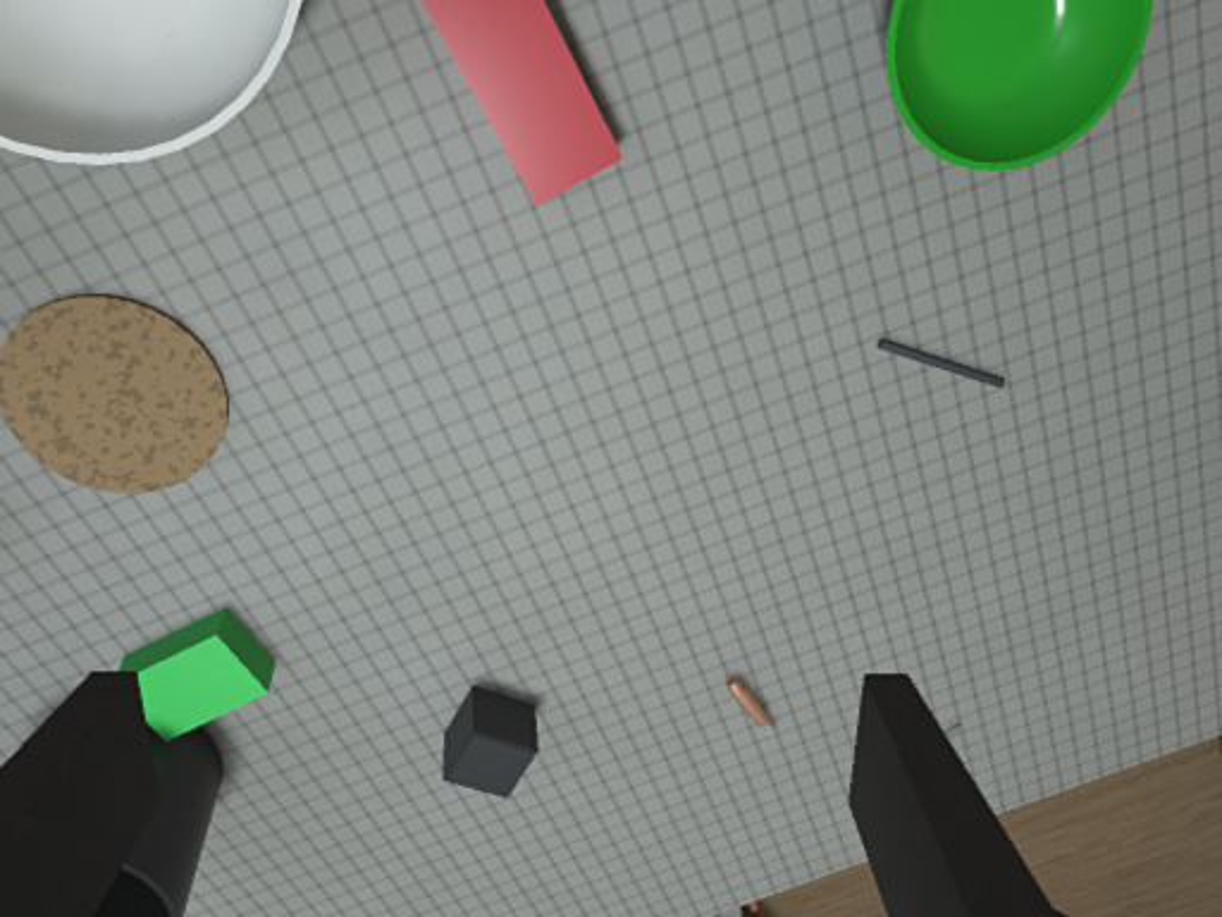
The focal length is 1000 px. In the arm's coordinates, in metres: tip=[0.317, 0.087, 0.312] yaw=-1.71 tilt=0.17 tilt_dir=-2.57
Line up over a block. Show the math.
Block: pixel (528, 89)
Spot straight below the gripper: (479, 171)
Gap right in the image ≈ 0.019 m
Gap up in the image ≈ 0.031 m
Image right, in the arm's axes = (cos(yaw), sin(yaw)) = (cos(-1.71), sin(-1.71)) = (-0.139, -0.990)
Image up, in the arm's axes = (-sin(yaw), cos(yaw)) = (0.990, -0.139)
Move = gap right * image right + gap up * image up = 0.019 * (-0.139, -0.990) + 0.031 * (0.990, -0.139) = (0.028, -0.023) m
Goal = tip + move = (0.317, 0.087) + (0.028, -0.023) = (0.345, 0.064) m
Length of the move = sqrt(0.028^2 + (-0.023)^2) = 0.036 m
Lined up to begin with (within 0.02 m)? 0.036 >= 0.02, so no
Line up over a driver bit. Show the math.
Driver bit: pixel (941, 364)
Spot straight below the gripper: (479, 171)
Gap right in the image ≈ 0.194 m
Gap up in the image ≈ -0.085 m
Image right, in the arm's axes = (cos(yaw), sin(yaw)) = (cos(-1.71), sin(-1.71)) = (-0.139, -0.990)
Image up, in the arm's axes = (-sin(yaw), cos(yaw)) = (0.990, -0.139)
Move = gap right * image right + gap up * image up = 0.194 * (-0.139, -0.990) + (-0.085) * (0.990, -0.139) = (-0.111, -0.180) m
Goal = tip + move = (0.317, 0.087) + (-0.111, -0.180) = (0.206, -0.093) m
Length of the move = sqrt((-0.111)^2 + (-0.180)^2) = 0.211 m
Lined up to begin with (within 0.02 m)? 0.211 >= 0.02, so no
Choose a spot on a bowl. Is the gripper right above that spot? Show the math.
Bowl: pixel (1010, 72)
Spot straight below the gripper: (479, 171)
Gap right in the image ≈ 0.200 m
Gap up in the image ≈ 0.033 m
Image right, in the arm's axes = (cos(yaw), sin(yaw)) = (cos(-1.71), sin(-1.71)) = (-0.139, -0.990)
Image up, in the arm's axes = (-sin(yaw), cos(yaw)) = (0.990, -0.139)
Move = gap right * image right + gap up * image up = 0.200 * (-0.139, -0.990) + 0.033 * (0.990, -0.139) = (0.005, -0.203) m
Goal = tip + move = (0.317, 0.087) + (0.005, -0.203) = (0.322, -0.116) m
Length of the move = sqrt(0.005^2 + (-0.203)^2) = 0.203 m
Lined up (within 0.02 m)? 0.203 >= 0.02, so no
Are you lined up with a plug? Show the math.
Plug: pixel (750, 705)
Spot straight below the gripper: (479, 171)
Gap right in the image ≈ 0.122 m
Gap up in the image ≈ -0.267 m
Image right, in the arm's axes = (cos(yaw), sin(yaw)) = (cos(-1.71), sin(-1.71)) = (-0.139, -0.990)
Image up, in the arm's axes = (-sin(yaw), cos(yaw)) = (0.990, -0.139)
Move = gap right * image right + gap up * image up = 0.122 * (-0.139, -0.990) + (-0.267) * (0.990, -0.139) = (-0.281, -0.084) m
Goal = tip + move = (0.317, 0.087) + (-0.281, -0.084) = (0.036, 0.003) m
Length of the move = sqrt((-0.281)^2 + (-0.084)^2) = 0.293 m
Lined up (within 0.02 m)? 0.293 >= 0.02, so no
